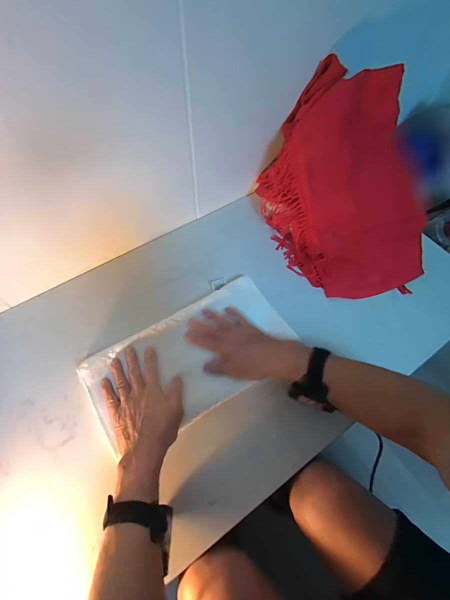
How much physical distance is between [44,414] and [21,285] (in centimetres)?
21.6

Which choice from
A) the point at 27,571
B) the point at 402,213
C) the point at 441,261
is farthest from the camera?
the point at 441,261

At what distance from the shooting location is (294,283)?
1.934 ft

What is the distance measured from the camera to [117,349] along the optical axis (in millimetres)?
492

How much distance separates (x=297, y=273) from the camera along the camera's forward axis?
601 mm

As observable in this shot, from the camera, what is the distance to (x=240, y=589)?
347 millimetres

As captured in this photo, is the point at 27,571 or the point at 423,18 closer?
the point at 27,571

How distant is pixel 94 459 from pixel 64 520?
0.07 metres

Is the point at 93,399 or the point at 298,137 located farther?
the point at 298,137

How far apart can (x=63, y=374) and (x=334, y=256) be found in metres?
0.53

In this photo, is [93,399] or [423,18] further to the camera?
[423,18]

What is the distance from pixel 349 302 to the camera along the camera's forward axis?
1.859 ft

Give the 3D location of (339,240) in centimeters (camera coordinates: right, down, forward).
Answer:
(22.0, -11.5, 57.5)

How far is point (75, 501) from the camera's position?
0.40 metres

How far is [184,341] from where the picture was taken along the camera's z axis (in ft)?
1.65

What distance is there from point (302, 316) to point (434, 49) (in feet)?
2.68

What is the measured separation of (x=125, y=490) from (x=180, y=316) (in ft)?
0.87

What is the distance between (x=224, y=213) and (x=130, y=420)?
43.0 centimetres

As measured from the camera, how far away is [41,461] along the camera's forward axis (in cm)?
42.2

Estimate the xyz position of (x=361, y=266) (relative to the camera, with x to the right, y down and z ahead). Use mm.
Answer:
(270, -66, 591)

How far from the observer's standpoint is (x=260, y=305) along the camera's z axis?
0.54 m

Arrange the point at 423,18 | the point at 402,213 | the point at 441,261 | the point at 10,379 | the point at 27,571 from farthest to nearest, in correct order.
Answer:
the point at 423,18 → the point at 441,261 → the point at 402,213 → the point at 10,379 → the point at 27,571

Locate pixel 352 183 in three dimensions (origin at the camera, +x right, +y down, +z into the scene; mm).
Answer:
(226, -206, 531)
